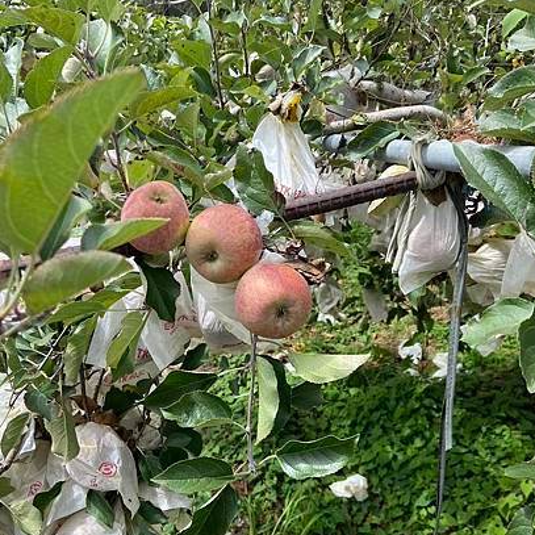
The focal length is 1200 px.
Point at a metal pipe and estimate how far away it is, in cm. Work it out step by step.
Pixel: (348, 196)
Edges: (283, 213), (416, 179)
Size in pixels = √((416 - 283)² + (213 - 179)²) = 137 px
Physical size ≈ 15.8 cm
Depth = focal length · physical size / size in pixels = 1200 · 15.8 / 137 = 138.4 cm
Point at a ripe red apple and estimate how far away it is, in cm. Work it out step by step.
Pixel: (224, 242)
Edges: (208, 279), (239, 207)
Size in pixels = √((239 - 208)² + (279 - 207)²) = 78 px
Physical size ≈ 8.3 cm
Depth = focal length · physical size / size in pixels = 1200 · 8.3 / 78 = 127.7 cm
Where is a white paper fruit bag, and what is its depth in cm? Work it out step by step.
Pixel: (287, 149)
Edges: (276, 100), (300, 196)
Size in pixels = √((300 - 276)² + (196 - 100)²) = 99 px
Physical size ≈ 12.8 cm
Depth = focal length · physical size / size in pixels = 1200 · 12.8 / 99 = 155.2 cm
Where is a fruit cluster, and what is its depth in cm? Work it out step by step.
Pixel: (225, 256)
Edges: (137, 188), (306, 320)
Size in pixels = √((306 - 137)² + (320 - 188)²) = 214 px
Physical size ≈ 22.5 cm
Depth = focal length · physical size / size in pixels = 1200 · 22.5 / 214 = 126.2 cm
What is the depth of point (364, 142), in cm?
157.6
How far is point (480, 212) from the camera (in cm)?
162.1
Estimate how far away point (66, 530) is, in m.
1.561
